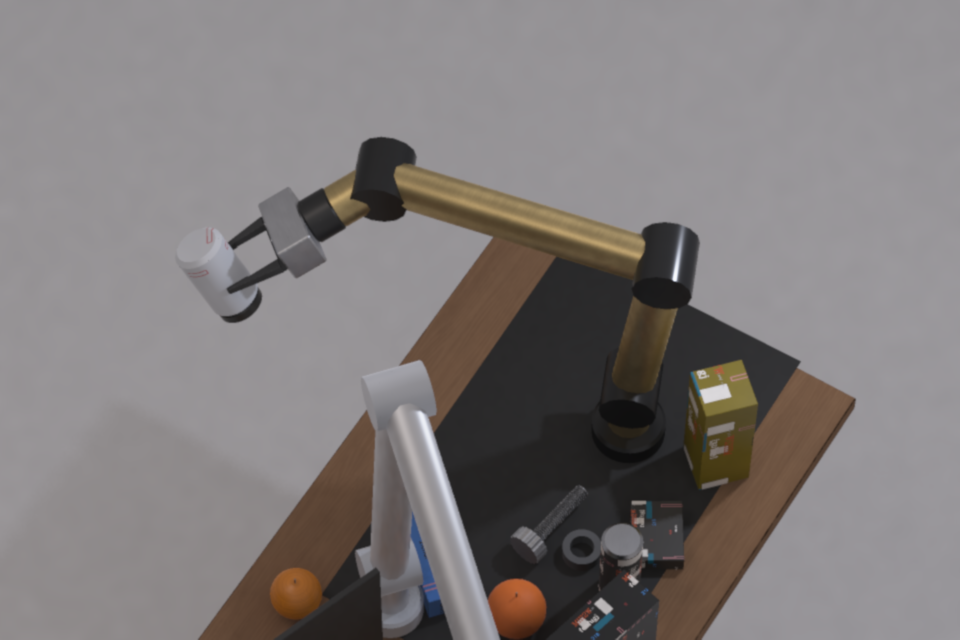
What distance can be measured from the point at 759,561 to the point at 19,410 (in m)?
1.20

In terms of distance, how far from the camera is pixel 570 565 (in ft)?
16.86

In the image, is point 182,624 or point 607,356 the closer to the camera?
point 607,356

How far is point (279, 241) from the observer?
500.6 centimetres

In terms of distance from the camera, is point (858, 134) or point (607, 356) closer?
point (607, 356)

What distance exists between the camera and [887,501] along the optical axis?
622.4cm

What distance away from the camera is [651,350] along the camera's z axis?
5005 millimetres

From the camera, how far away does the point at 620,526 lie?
5022mm

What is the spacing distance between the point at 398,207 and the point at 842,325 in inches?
60.93

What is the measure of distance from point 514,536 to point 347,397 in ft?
4.05

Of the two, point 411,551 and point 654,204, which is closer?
point 411,551

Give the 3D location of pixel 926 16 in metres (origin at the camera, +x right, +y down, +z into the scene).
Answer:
(0.754, -0.513, 6.703)

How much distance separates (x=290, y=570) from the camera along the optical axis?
508.0cm

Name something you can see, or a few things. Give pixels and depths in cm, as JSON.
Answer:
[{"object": "bolt", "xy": [535, 538], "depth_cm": 511.4}]

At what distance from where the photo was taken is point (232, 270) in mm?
5026

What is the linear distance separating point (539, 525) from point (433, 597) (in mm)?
176

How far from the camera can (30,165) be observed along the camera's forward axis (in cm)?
654.6

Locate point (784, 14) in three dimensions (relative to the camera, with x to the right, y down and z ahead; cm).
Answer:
(51.5, -51.6, 670.5)
